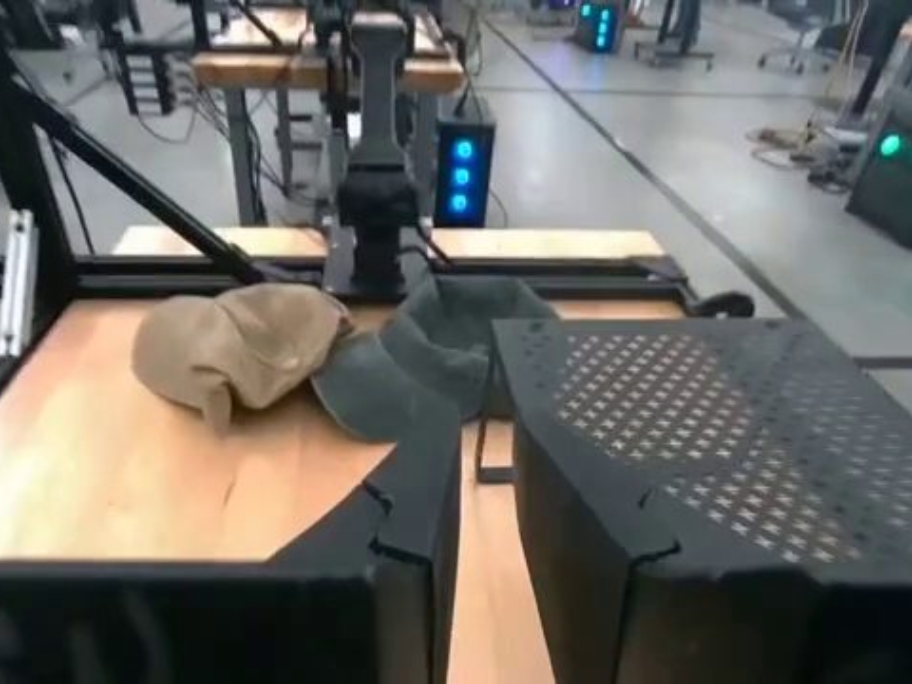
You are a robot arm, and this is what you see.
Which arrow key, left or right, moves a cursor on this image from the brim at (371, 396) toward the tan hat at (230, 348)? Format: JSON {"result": "left"}
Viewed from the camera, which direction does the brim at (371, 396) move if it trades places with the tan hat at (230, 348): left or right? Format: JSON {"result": "left"}
